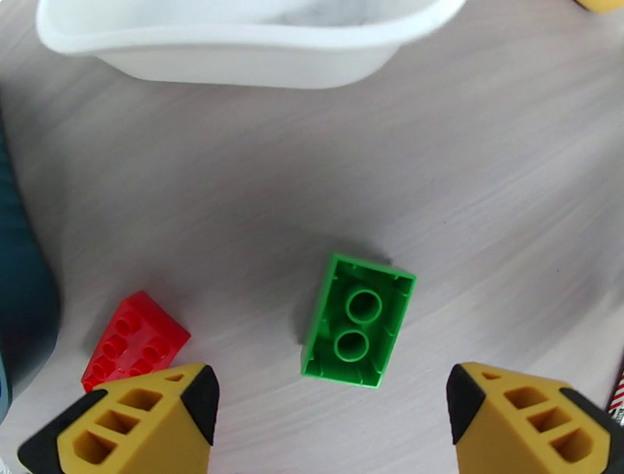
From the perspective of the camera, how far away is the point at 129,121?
0.122 m

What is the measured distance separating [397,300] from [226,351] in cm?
7.5

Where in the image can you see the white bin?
[234,54]

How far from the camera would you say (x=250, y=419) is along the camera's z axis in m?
0.133

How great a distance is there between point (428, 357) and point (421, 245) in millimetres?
53

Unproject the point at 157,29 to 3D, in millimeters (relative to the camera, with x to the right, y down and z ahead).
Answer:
(-41, -50, 61)

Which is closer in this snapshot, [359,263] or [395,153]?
[359,263]

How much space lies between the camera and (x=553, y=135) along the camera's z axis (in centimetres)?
14.2

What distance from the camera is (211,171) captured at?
12.7 centimetres

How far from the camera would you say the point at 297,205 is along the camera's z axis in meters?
0.131

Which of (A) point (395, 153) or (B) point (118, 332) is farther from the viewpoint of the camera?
(A) point (395, 153)

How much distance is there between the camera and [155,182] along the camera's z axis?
0.409 ft

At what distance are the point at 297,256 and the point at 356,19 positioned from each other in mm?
109

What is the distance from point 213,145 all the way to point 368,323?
0.092 metres

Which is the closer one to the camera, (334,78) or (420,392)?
(334,78)

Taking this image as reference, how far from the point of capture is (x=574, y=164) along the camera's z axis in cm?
14.4

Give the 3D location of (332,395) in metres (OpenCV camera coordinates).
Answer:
(0.005, 0.075, 0.136)

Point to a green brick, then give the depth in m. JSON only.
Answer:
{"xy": [359, 321], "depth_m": 0.110}

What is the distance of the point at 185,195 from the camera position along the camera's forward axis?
0.126 meters
